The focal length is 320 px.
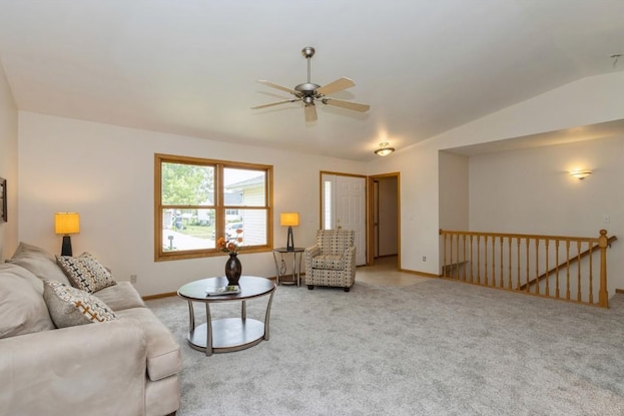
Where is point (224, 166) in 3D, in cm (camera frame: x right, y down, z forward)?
(-144, -68, 531)

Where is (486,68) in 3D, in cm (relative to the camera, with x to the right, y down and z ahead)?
(203, -162, 373)

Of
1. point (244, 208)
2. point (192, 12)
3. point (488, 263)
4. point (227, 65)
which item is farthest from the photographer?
point (488, 263)

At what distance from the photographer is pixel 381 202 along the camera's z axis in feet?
28.7

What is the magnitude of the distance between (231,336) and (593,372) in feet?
9.88

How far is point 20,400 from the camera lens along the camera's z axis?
4.75 ft

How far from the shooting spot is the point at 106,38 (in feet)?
8.59

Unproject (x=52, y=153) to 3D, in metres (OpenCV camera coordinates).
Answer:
(-3.09, -0.64, 3.84)

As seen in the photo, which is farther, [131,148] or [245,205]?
[245,205]

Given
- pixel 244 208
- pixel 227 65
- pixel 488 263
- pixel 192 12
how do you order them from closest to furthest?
1. pixel 192 12
2. pixel 227 65
3. pixel 244 208
4. pixel 488 263

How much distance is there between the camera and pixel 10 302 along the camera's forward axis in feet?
5.23

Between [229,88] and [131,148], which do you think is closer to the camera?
[229,88]

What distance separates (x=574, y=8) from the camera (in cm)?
282

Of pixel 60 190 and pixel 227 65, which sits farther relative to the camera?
pixel 60 190

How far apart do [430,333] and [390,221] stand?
5.88m

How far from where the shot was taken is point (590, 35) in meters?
3.23

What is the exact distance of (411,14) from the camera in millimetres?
2686

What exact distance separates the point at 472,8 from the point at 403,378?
10.00 feet

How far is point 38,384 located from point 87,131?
349 cm

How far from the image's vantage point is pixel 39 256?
280 cm

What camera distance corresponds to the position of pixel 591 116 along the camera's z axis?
4196mm

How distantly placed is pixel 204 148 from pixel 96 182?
1.54 m

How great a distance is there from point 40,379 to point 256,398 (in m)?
1.20
